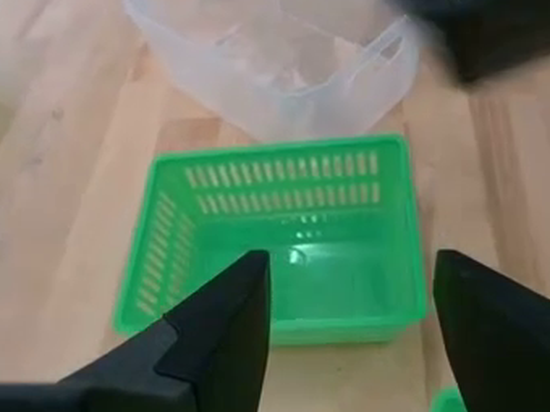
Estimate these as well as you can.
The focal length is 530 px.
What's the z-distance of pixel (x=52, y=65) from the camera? 0.493 m
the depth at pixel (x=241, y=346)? 0.081 m
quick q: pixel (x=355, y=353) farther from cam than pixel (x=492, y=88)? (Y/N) N
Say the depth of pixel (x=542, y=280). 0.286 m
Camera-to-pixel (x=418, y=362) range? 0.276 m
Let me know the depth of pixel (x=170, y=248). 0.317 m
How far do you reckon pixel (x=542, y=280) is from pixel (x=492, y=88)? 0.155 m
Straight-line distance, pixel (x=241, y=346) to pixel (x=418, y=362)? 0.220 m
